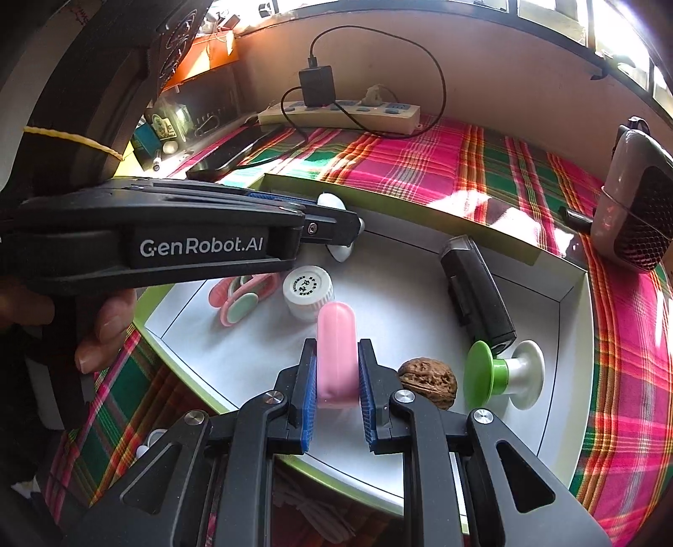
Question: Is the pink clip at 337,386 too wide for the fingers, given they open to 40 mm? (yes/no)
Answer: No.

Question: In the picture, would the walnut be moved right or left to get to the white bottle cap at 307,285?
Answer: Left.

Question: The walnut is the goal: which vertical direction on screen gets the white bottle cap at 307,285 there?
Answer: Down.

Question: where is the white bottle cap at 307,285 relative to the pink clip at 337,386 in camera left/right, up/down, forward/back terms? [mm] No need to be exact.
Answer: 16 mm left, 40 mm up, 37 mm forward.

